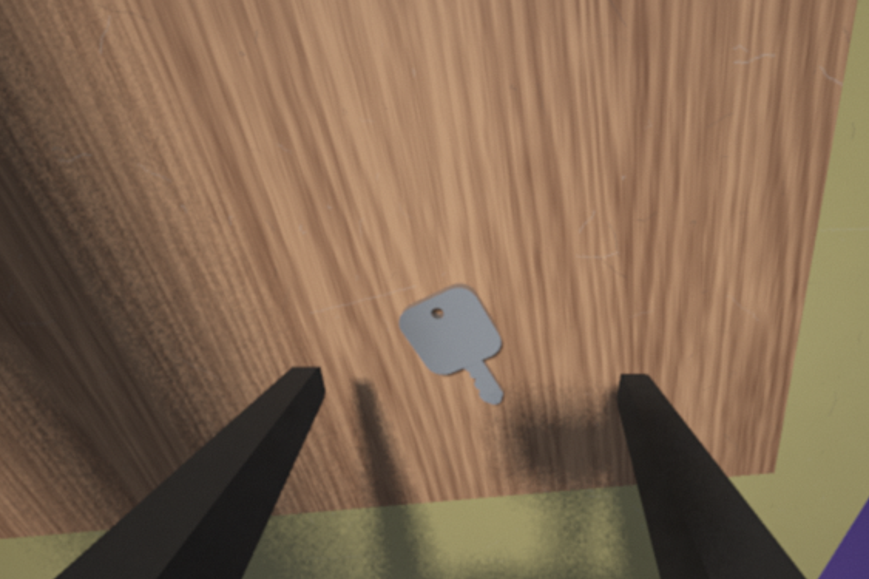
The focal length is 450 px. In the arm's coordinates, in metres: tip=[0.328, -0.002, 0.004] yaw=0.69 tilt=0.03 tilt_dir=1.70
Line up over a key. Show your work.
Key: pixel (456, 335)
Spot straight below the gripper: (474, 336)
Offset right in the image ≈ -0.006 m
Offset up in the image ≈ 0.000 m
Image right, in the arm's axes = (cos(yaw), sin(yaw)) = (cos(0.69), sin(0.69)) = (0.771, 0.637)
Image up, in the arm's axes = (-sin(yaw), cos(yaw)) = (-0.637, 0.771)
Move = offset right × image right + offset up × image up = -0.006 × (0.771, 0.637) + 0.000 × (-0.637, 0.771) = (-0.005, -0.004) m
Target = tip + move = (0.328, -0.002) + (-0.005, -0.004) = (0.323, -0.006) m
Length of the move = √((-0.005)² + (-0.004)²) = 0.006 m
Lined up before moving (within 0.02 m)? 0.006 < 0.02, so yes
